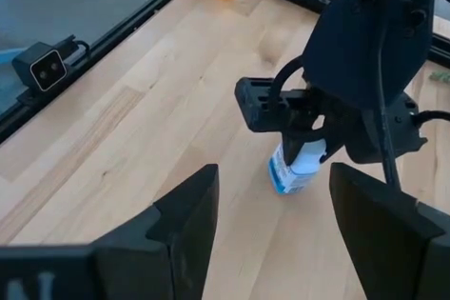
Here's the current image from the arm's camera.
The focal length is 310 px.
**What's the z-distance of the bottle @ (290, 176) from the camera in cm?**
The camera is 35.0 cm from the bottle @ (290, 176).

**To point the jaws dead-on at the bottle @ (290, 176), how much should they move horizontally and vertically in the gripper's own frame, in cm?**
To line the gripper up with the bottle @ (290, 176) in its own frame, it should move 3.5 cm right and 12.1 cm down.

